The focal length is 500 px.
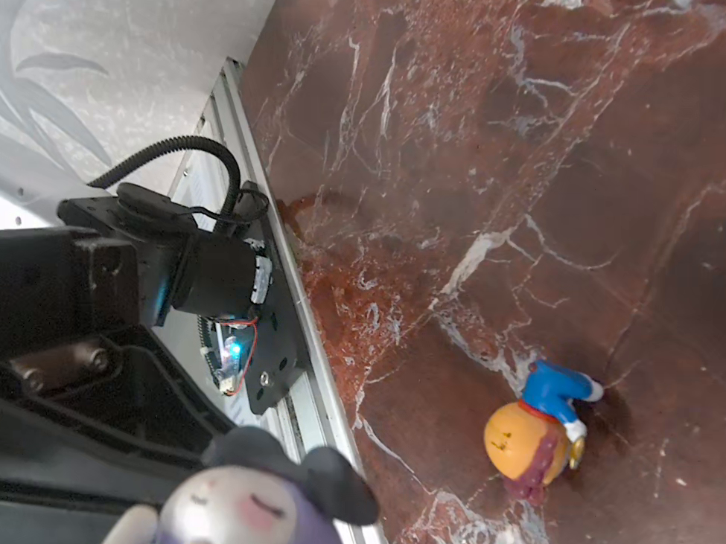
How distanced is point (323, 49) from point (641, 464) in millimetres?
352

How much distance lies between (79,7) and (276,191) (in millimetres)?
318

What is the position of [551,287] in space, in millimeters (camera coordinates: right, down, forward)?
(74, 7, 221)

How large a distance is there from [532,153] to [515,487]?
135 mm

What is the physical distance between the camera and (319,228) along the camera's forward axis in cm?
36.7

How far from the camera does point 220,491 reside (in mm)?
73

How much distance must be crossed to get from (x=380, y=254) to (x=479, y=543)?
0.505 ft

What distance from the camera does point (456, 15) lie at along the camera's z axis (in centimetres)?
30.4

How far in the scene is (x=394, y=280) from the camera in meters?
0.29

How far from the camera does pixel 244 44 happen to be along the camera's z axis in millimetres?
603

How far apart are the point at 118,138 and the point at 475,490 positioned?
59.6 cm

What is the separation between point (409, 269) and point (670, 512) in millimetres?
153

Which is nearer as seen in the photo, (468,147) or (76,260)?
(76,260)

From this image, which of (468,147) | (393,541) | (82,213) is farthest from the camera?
(82,213)

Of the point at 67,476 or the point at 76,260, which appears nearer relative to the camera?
the point at 67,476

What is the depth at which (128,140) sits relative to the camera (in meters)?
0.63

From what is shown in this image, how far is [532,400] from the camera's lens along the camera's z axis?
19.0cm

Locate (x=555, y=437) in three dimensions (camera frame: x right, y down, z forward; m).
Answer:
(0.063, 0.054, 0.181)

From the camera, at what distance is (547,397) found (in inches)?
7.35

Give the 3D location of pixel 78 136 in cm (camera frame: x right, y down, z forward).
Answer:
(-36.4, -16.2, 60.1)

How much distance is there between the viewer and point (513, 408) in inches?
7.65

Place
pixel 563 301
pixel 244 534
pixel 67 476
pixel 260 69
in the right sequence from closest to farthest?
pixel 244 534
pixel 67 476
pixel 563 301
pixel 260 69

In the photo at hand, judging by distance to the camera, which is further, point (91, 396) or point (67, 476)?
point (91, 396)
